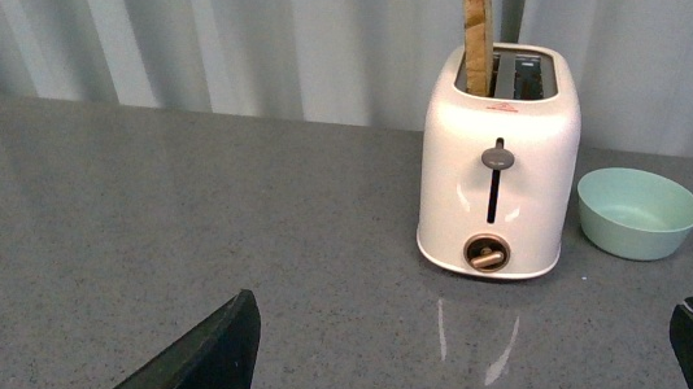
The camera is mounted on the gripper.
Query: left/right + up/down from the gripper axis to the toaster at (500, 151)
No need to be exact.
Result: 2 inches to the right, 3 inches down
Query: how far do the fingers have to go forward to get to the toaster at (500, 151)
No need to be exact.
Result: 10 inches
